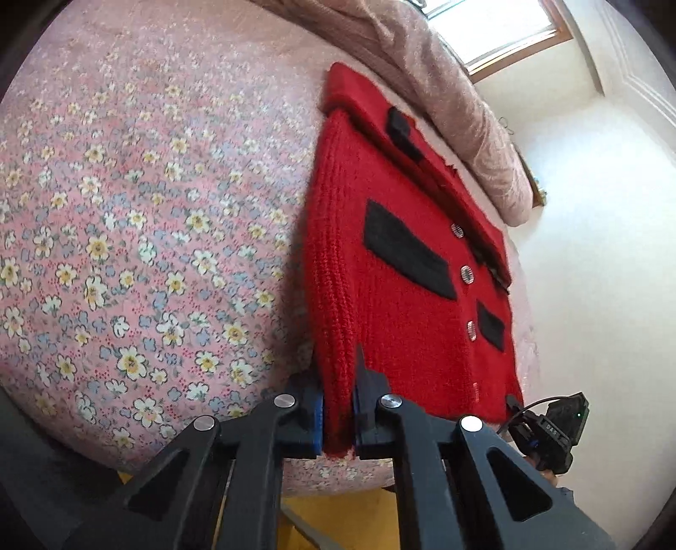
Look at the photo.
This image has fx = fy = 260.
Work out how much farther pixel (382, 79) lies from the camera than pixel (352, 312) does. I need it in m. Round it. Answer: 0.28
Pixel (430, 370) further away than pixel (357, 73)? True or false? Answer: False
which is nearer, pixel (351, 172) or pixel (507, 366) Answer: pixel (351, 172)
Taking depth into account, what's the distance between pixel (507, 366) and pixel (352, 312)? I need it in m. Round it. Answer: 0.35
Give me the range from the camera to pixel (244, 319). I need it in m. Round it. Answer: 0.11
